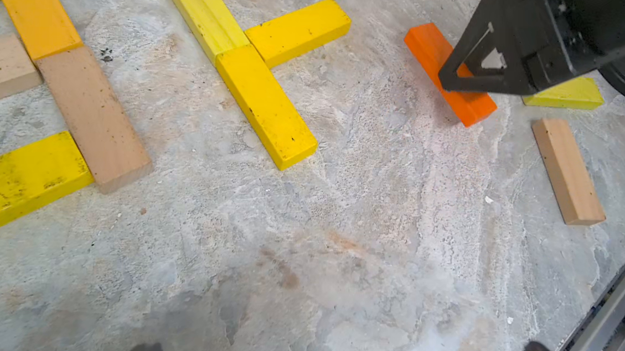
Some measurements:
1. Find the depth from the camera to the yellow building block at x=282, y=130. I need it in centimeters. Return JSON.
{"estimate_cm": 25.1}
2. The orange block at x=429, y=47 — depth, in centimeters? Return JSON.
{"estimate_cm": 32.1}
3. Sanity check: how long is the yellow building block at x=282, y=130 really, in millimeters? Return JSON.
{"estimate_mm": 92}
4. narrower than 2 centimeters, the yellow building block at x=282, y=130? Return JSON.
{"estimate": false}
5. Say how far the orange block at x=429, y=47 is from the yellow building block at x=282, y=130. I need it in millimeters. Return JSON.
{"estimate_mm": 153}
